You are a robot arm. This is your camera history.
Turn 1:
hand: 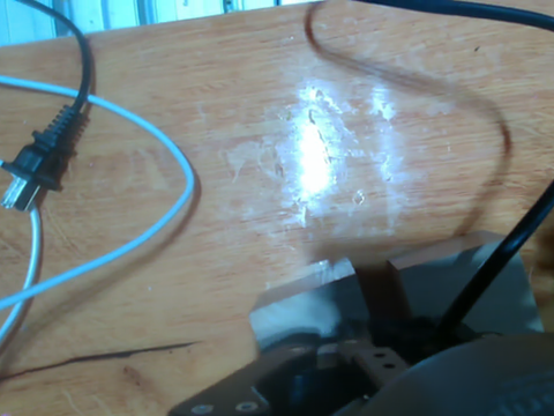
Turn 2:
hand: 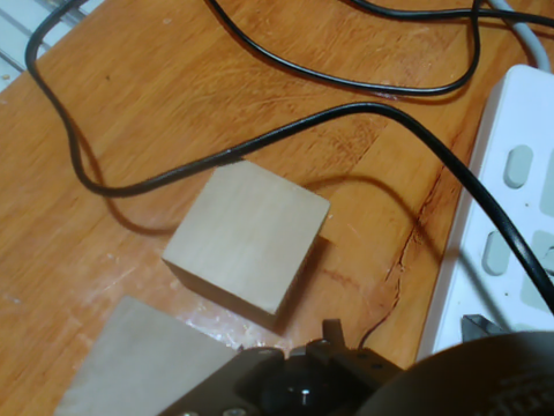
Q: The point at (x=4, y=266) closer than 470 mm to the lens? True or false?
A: true
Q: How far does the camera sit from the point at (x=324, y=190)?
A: 260 mm
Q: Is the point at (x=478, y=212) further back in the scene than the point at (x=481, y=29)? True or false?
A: false
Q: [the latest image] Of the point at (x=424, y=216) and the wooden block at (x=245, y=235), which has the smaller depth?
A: the wooden block at (x=245, y=235)
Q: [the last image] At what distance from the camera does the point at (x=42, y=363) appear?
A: 231 mm
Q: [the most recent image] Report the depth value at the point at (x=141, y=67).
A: 283 mm
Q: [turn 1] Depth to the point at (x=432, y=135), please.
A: 262 mm
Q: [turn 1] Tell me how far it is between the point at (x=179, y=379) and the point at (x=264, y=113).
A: 145 mm
